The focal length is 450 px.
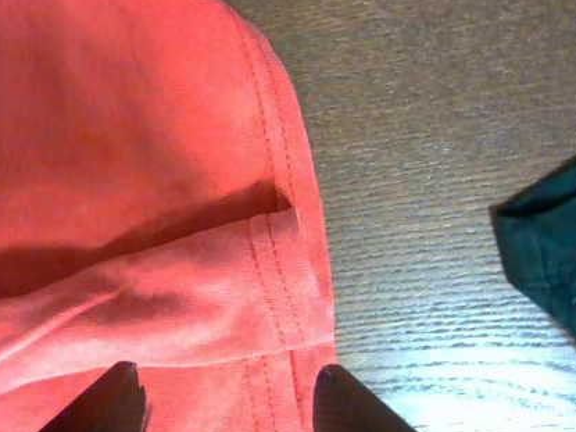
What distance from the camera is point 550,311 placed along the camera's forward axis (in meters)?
0.156

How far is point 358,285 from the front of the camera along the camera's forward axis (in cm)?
15.6

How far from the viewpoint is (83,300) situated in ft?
0.449

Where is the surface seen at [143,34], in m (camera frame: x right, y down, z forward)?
(-0.046, -0.058, 0.139)

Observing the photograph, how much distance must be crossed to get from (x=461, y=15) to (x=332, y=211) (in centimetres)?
7.1

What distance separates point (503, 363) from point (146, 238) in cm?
12.8

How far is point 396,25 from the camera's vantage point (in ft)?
0.479

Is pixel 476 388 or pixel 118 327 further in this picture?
pixel 476 388

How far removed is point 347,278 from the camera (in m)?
0.156

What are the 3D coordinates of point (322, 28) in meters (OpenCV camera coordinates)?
(0.010, -0.059, 0.145)

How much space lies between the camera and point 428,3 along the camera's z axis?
14.6 centimetres

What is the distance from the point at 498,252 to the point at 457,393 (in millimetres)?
51

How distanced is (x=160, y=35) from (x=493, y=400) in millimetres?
165

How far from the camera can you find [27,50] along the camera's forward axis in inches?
5.52

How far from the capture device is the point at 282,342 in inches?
5.61

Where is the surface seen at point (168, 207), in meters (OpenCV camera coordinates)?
(-0.040, -0.003, 0.148)

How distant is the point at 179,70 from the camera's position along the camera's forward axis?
0.464 ft

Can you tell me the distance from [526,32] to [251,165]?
93 millimetres

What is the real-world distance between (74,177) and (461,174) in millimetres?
128
